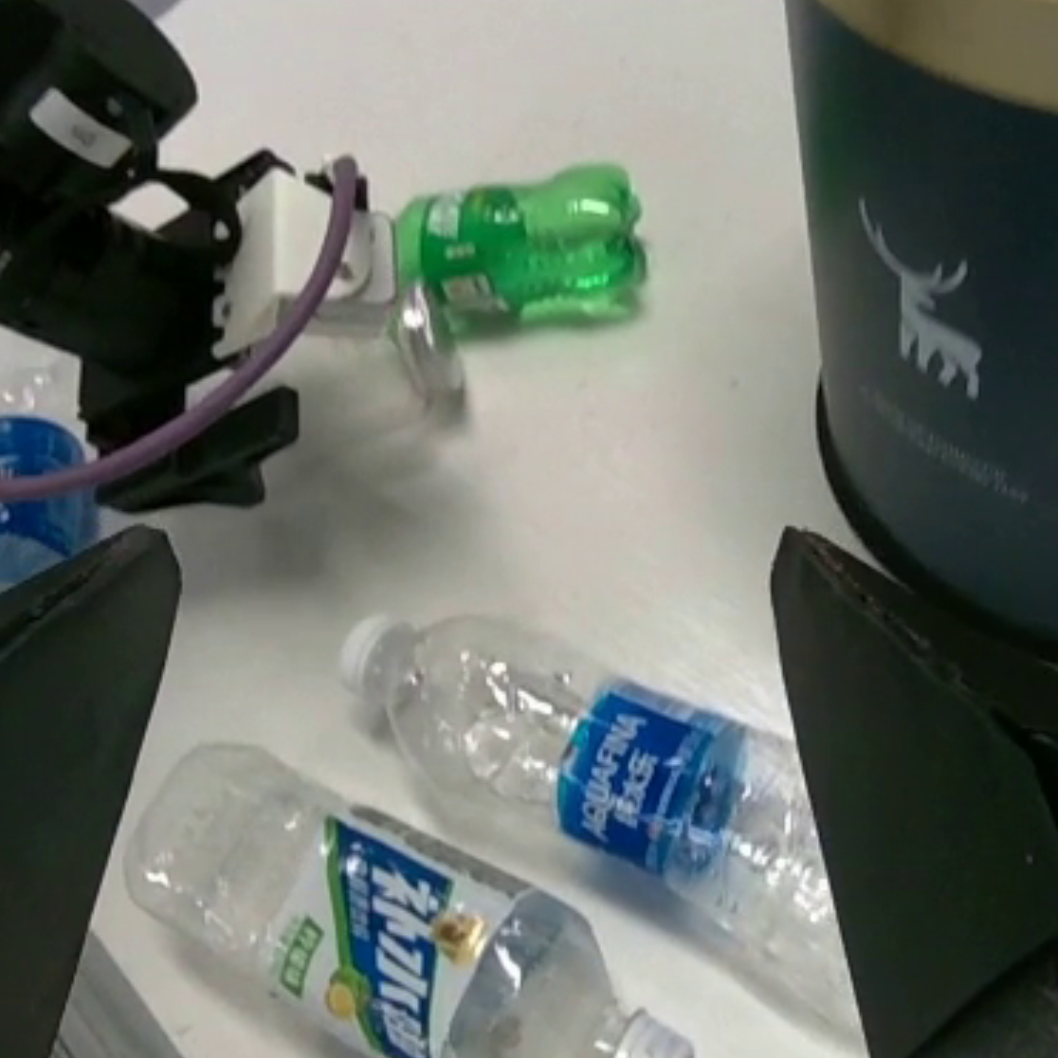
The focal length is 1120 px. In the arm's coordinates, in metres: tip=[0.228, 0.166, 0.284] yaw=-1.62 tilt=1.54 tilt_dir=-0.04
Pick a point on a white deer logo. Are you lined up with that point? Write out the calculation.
White deer logo: pixel (928, 339)
Where the gripper would land if lowered vertically: (744, 974)
Error right in the picture ~ 0.083 m
Error up in the picture ~ 0.124 m
Picture right, in the arm's axes = (cos(yaw), sin(yaw)) = (cos(-1.62), sin(-1.62)) = (-0.049, -0.999)
Picture up, in the arm's axes = (-sin(yaw), cos(yaw)) = (0.999, -0.049)
Move = error right * picture right + error up * picture up = 0.083 * (-0.049, -0.999) + 0.124 * (0.999, -0.049) = (0.120, -0.089) m
Goal = tip + move = (0.228, 0.166) + (0.120, -0.089) = (0.348, 0.077) m
Distance to move = sqrt(0.120**2 + (-0.089)**2) = 0.149 m
Lined up (within 0.02 m)? 0.149 >= 0.02, so no
